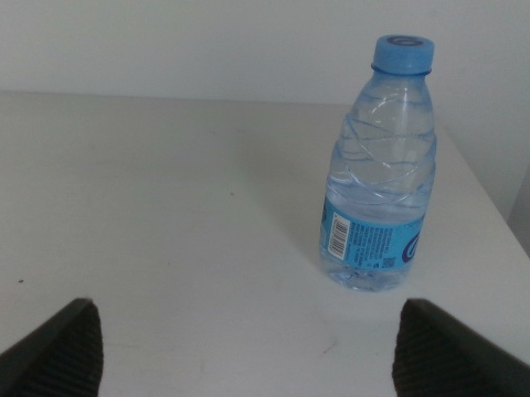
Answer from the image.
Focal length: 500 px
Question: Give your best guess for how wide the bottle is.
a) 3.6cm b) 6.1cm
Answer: b

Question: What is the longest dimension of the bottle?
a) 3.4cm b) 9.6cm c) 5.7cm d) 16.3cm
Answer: d

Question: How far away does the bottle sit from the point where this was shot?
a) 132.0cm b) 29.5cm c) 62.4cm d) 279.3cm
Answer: b

